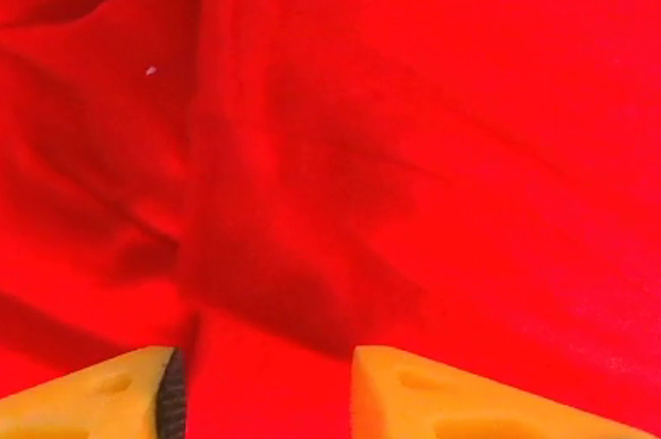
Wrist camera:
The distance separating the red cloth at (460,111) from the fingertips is 5.9 cm.
